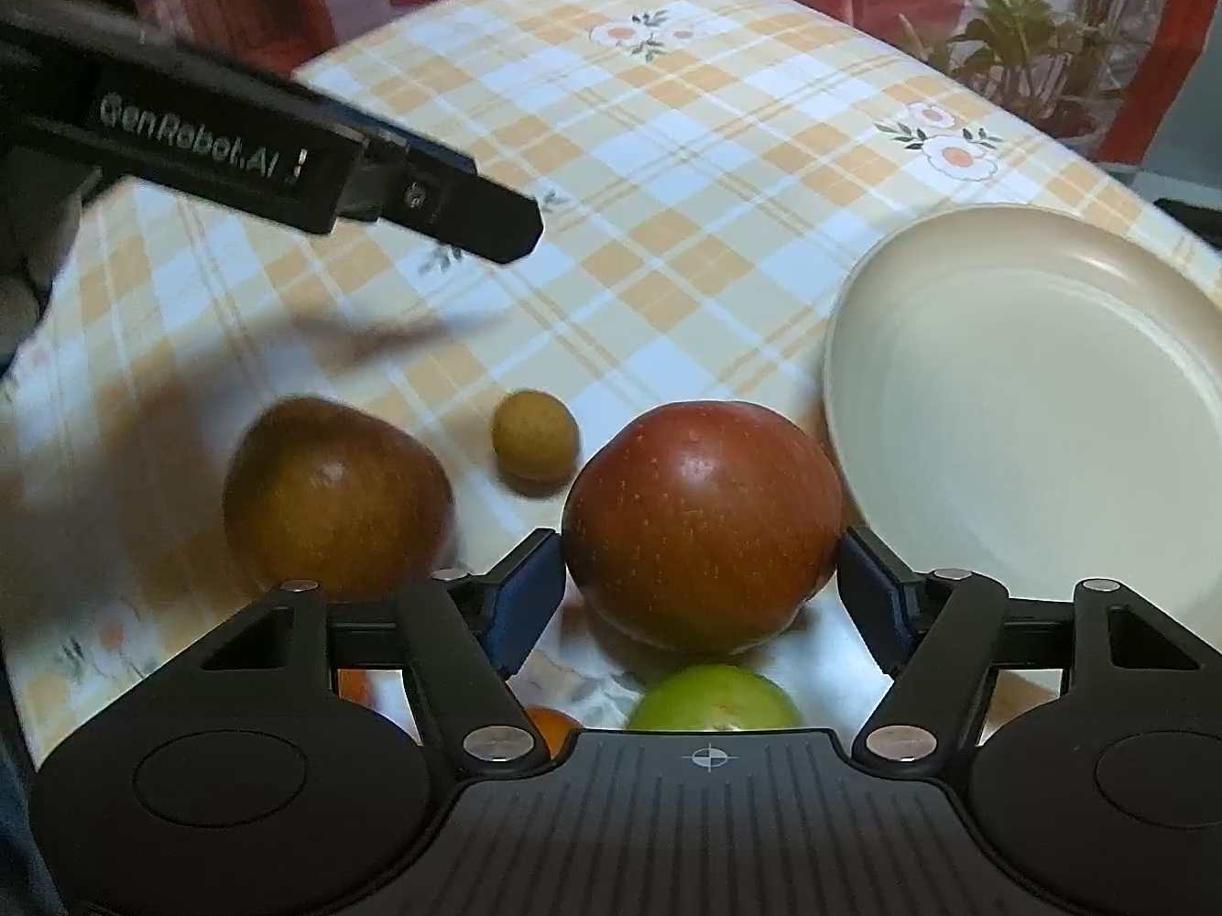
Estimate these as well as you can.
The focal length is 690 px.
Moving the large red apple near (703, 522) over to the brownish apple near (335, 497) requires a horizontal shift in the frame to the left.
If the brownish apple near (335, 497) were picked up and set down at the green fruit near (715, 701), it would have traveled across the image to the right.
Compared with the small round yellow-brown fruit near (534, 433), the brownish apple near (335, 497) sits to the left in the photo.
